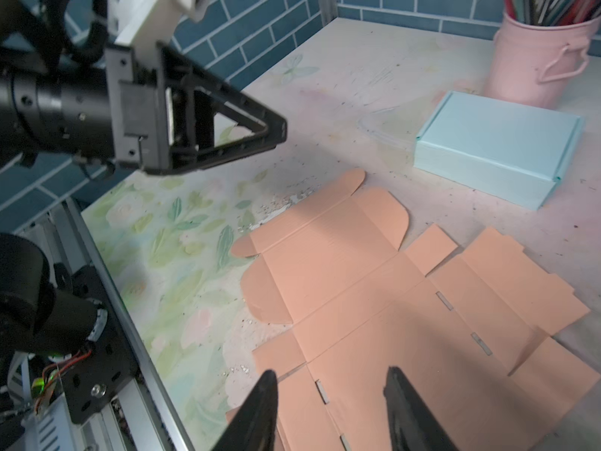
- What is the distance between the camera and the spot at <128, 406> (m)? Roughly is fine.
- 0.29 m
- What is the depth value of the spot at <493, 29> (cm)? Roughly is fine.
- 46 cm
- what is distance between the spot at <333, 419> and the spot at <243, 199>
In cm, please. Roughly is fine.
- 29 cm
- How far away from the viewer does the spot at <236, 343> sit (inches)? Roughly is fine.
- 11 in
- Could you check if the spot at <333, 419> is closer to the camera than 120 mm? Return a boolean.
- false
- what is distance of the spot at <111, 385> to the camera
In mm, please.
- 292 mm
